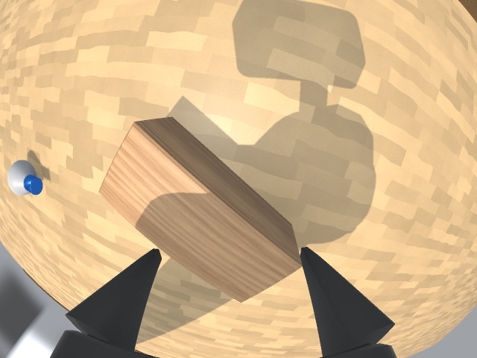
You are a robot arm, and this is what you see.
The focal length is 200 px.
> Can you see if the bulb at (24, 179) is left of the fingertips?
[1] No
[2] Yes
[2] Yes
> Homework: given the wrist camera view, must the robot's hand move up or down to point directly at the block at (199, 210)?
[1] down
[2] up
[2] up
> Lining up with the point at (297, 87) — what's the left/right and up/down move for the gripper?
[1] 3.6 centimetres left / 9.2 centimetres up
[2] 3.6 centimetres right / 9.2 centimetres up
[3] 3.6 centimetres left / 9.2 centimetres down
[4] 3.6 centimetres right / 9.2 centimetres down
[2] 3.6 centimetres right / 9.2 centimetres up
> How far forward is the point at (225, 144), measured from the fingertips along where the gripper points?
2.0 centimetres.
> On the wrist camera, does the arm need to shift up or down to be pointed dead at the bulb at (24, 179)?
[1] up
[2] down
[1] up
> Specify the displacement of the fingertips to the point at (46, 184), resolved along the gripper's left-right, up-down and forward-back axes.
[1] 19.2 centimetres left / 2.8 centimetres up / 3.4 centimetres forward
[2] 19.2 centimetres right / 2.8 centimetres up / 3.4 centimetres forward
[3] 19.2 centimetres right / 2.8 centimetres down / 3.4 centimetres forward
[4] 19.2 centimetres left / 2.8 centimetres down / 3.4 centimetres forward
[1] 19.2 centimetres left / 2.8 centimetres up / 3.4 centimetres forward
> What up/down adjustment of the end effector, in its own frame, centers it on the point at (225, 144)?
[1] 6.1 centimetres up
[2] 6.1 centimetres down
[1] 6.1 centimetres up
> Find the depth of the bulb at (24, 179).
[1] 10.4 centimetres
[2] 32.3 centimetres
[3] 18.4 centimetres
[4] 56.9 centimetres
[1] 10.4 centimetres
